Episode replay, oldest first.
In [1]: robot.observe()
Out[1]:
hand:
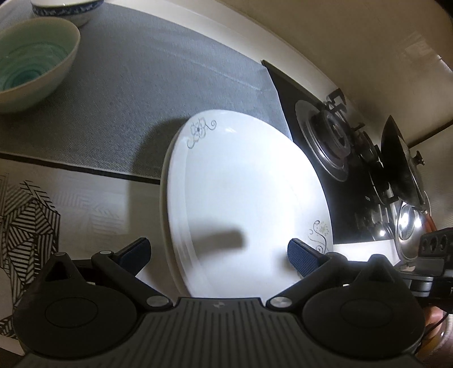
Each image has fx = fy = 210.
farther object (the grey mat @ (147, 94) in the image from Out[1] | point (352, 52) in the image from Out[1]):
point (352, 52) in the image from Out[1]
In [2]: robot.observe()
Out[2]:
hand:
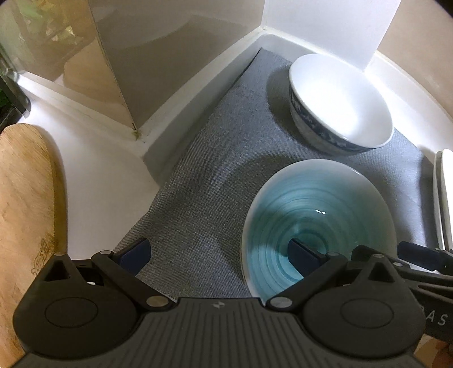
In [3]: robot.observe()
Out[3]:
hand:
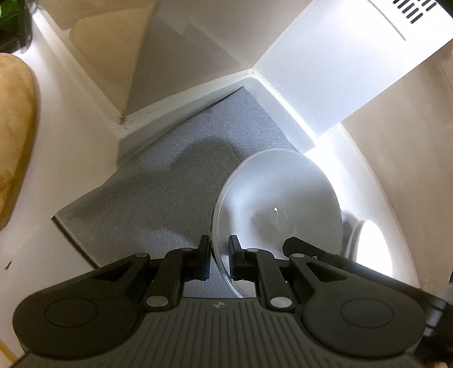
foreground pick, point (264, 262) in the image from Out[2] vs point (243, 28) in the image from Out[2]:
point (264, 262) in the image from Out[2]
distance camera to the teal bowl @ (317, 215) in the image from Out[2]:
160 mm
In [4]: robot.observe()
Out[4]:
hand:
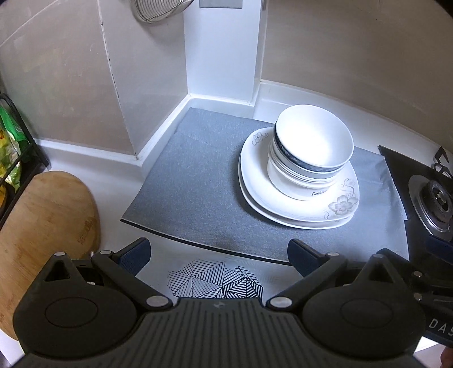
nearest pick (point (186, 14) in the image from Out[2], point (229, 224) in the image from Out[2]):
point (186, 14) in the image from Out[2]
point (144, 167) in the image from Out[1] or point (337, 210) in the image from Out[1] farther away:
point (337, 210) in the image from Out[1]
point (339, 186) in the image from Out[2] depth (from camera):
141 mm
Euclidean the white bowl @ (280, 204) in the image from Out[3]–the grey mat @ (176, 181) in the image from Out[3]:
104 mm
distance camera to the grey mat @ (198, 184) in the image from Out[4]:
363 mm
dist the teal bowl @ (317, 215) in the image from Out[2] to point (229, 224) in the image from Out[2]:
73 mm
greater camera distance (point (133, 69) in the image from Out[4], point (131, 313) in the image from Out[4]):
point (133, 69) in the image from Out[4]
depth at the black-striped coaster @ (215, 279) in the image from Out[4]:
263 mm
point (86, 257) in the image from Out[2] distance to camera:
151 mm
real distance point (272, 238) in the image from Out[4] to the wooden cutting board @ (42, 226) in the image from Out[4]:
400 mm
